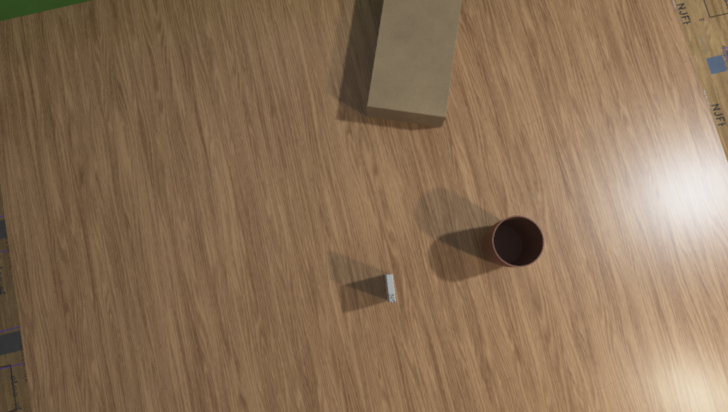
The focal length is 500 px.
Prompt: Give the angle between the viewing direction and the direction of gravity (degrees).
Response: 8

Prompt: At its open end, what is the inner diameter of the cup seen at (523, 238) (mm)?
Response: 65

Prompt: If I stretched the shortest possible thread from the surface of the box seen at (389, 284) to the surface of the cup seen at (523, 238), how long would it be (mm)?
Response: 135

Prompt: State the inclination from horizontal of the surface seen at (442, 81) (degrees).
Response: 0

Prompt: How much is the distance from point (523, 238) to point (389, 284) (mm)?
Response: 214

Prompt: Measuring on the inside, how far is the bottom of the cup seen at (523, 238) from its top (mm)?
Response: 80

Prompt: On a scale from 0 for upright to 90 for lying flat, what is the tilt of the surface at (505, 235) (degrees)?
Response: 90

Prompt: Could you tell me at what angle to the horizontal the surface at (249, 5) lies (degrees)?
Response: 0

